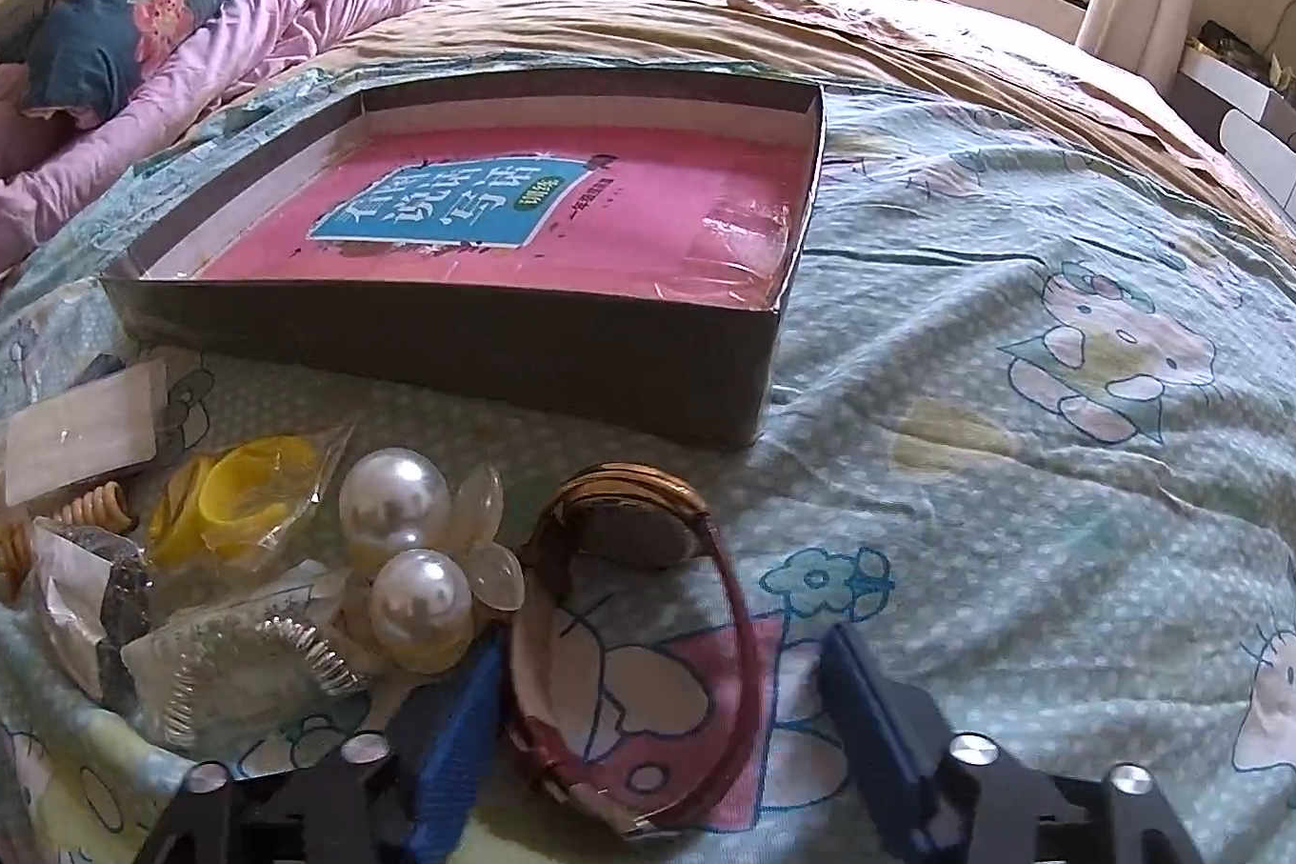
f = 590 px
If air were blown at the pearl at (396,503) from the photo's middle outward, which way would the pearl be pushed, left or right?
left
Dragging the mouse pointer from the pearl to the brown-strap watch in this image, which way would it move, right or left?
right
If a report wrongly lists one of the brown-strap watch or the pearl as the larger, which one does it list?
the pearl
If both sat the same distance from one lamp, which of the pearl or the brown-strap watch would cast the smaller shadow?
the pearl
